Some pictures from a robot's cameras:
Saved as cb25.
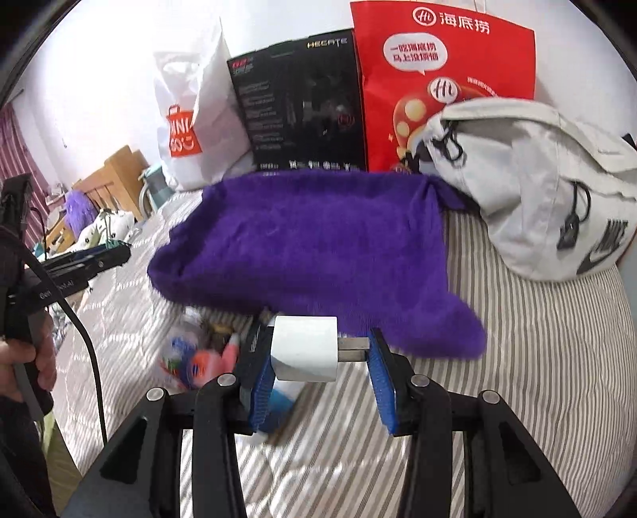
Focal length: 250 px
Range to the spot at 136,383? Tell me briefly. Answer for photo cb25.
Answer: Close to 0.19 meters.
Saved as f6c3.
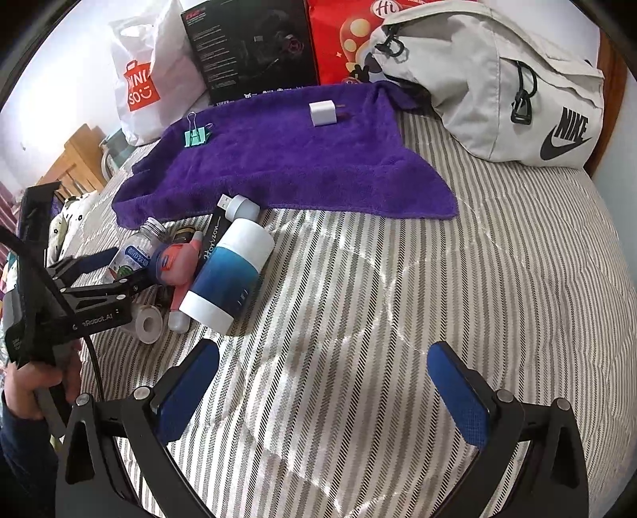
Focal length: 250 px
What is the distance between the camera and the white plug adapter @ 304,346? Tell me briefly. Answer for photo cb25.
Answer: 0.10 meters from the camera.
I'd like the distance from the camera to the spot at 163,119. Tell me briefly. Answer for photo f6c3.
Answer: 0.32 meters or so.
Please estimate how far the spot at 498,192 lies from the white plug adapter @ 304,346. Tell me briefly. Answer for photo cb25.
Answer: roughly 0.22 meters
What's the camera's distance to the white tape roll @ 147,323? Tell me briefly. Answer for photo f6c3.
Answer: 0.15 meters.
